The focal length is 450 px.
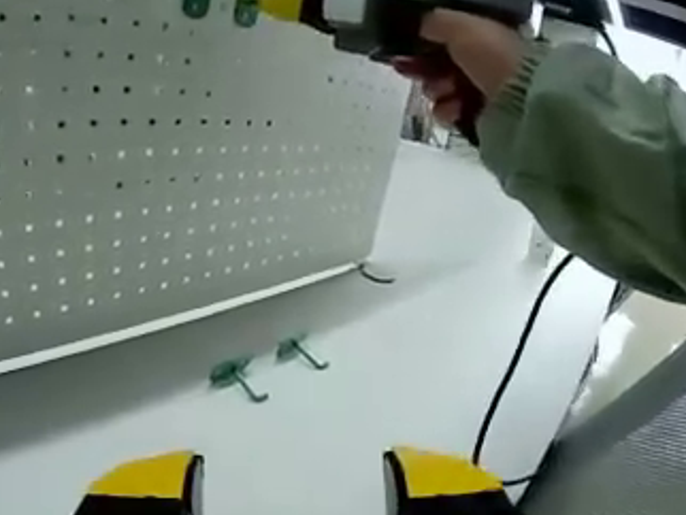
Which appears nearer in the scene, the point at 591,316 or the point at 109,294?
the point at 109,294

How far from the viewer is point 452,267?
0.752 m

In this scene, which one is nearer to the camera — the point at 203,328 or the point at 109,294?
the point at 109,294

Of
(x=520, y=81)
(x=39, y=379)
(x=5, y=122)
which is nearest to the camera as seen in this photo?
(x=520, y=81)

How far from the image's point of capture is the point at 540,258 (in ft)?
2.913

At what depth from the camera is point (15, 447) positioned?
0.236 meters

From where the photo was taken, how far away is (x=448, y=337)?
535mm

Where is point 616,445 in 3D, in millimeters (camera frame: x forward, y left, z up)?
(309, -238, -159)

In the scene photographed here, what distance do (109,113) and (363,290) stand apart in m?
0.397

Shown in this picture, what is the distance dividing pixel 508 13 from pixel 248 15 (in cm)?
23.1

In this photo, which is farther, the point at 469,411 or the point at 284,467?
the point at 469,411

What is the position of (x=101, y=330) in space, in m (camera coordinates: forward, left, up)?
(0.362, 0.216, -0.068)

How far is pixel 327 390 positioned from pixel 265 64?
0.995 ft

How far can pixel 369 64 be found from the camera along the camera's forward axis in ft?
1.633

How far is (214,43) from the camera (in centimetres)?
33.2

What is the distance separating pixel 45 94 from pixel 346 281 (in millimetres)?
442

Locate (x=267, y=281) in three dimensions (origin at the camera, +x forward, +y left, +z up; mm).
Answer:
(518, 87, -29)

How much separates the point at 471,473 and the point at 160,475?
2.83 inches

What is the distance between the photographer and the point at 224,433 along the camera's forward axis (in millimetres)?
321

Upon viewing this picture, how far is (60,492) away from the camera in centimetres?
22.2

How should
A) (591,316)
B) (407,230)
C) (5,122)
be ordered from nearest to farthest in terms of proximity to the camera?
(5,122)
(591,316)
(407,230)

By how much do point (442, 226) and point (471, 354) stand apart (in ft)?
1.599

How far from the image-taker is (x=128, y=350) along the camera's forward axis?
37.6 centimetres
